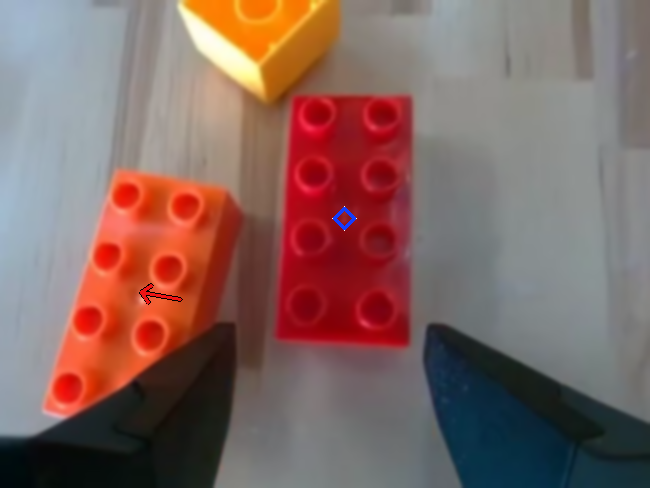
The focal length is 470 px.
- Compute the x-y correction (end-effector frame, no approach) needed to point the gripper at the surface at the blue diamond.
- 0.1 centimetres to the right / 2.7 centimetres up.
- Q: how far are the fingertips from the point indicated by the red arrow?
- About 5.0 centimetres.
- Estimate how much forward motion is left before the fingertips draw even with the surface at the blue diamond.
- About 1.3 centimetres.
